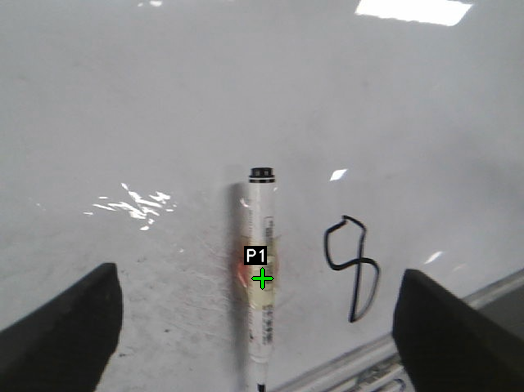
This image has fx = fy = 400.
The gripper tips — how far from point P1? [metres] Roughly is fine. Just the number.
0.13
